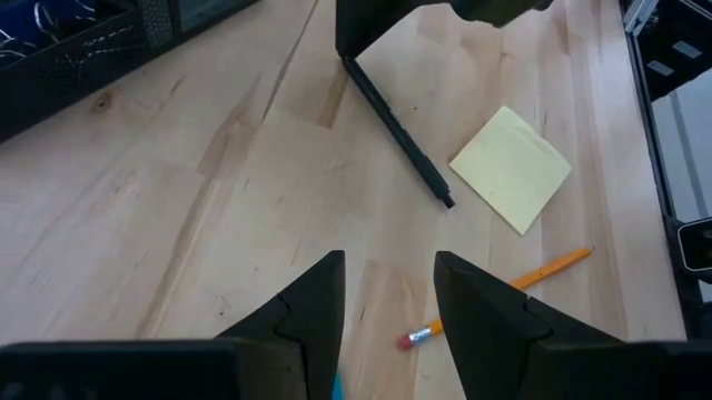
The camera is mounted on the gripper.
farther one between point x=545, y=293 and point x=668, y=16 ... Point x=668, y=16
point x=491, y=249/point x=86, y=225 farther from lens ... Point x=491, y=249
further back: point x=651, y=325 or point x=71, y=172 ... Point x=651, y=325
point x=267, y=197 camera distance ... 0.214 m
